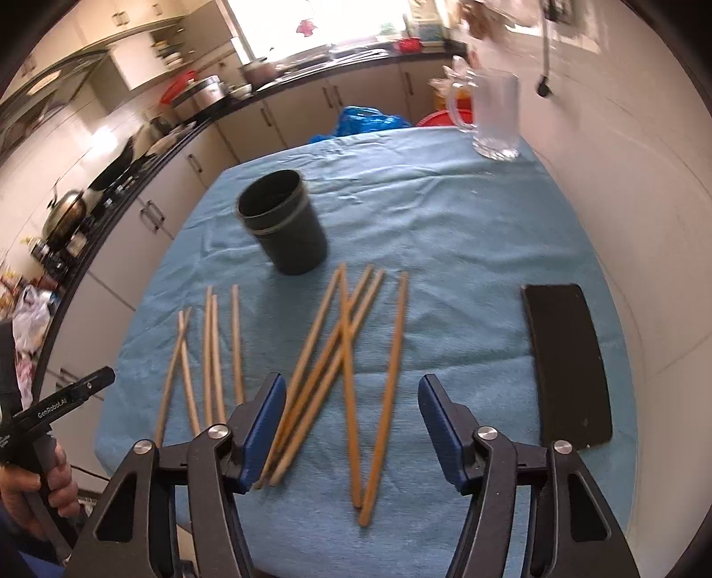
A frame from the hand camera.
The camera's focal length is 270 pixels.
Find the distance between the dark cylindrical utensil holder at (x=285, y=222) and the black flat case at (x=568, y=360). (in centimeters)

29.2 cm

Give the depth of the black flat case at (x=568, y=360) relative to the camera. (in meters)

0.179 m

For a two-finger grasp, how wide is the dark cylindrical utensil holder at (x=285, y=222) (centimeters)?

6.9 cm

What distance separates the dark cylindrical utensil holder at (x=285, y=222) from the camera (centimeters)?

25.1 cm

